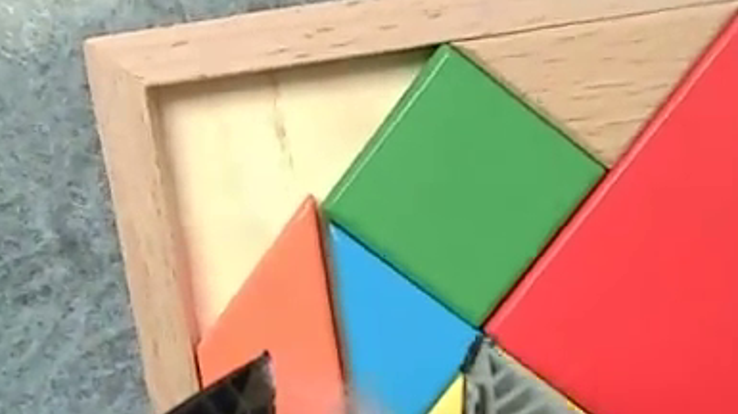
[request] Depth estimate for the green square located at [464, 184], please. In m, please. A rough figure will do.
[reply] Somewhere near 0.15 metres.
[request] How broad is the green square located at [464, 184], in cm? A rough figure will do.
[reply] Roughly 4 centimetres.
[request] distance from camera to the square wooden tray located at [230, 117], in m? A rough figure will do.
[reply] Roughly 0.15 metres.
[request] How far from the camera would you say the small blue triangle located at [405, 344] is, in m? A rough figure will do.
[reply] Its depth is about 0.15 metres.
